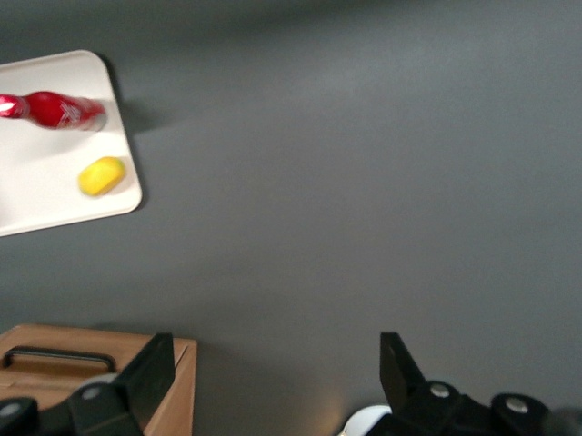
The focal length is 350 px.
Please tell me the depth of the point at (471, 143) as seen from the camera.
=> ~59.7 cm
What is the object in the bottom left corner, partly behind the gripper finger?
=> A wooden box with a black handle
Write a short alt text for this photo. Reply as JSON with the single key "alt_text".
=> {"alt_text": "A robot gripper's view of a grey surface, with a few objects along the left side and black fingers at the bottom edge."}
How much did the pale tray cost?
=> Can't tell from the photo
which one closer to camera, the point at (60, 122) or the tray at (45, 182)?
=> the point at (60, 122)
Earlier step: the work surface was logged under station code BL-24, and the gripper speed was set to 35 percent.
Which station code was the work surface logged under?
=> The work surface was logged under station code BL-24.
